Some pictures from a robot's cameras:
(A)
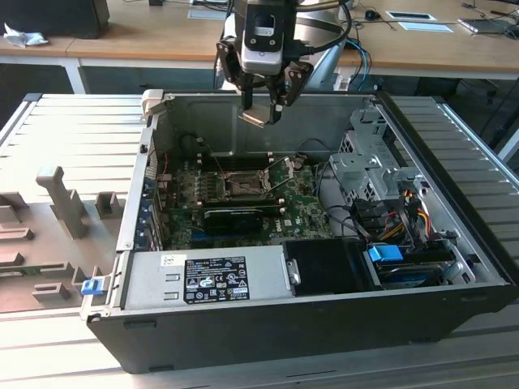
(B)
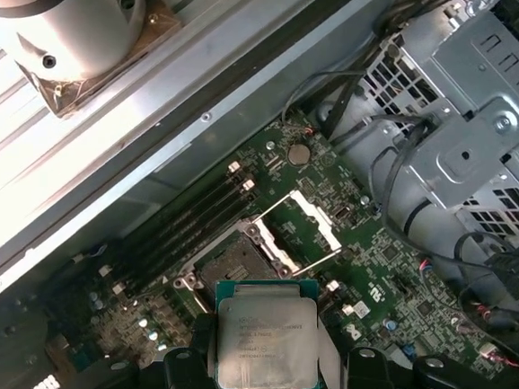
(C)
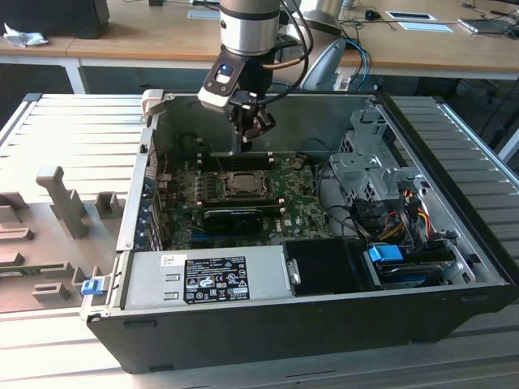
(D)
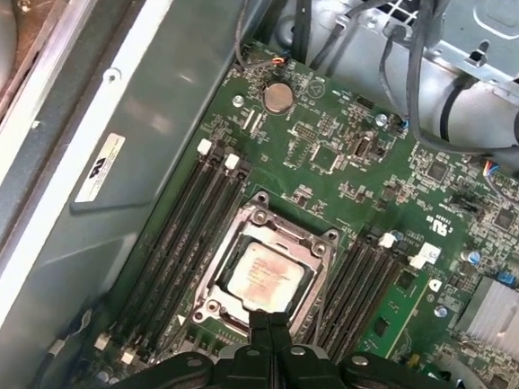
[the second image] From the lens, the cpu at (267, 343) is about 15.3 cm away.
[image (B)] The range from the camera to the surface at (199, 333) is 13.7 cm.
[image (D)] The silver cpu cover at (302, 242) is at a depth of 24.7 cm.
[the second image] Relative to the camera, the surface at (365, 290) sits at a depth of 32.8 cm.
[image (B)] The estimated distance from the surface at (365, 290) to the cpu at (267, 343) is 19.9 cm.
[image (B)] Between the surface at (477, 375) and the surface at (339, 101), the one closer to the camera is the surface at (477, 375).
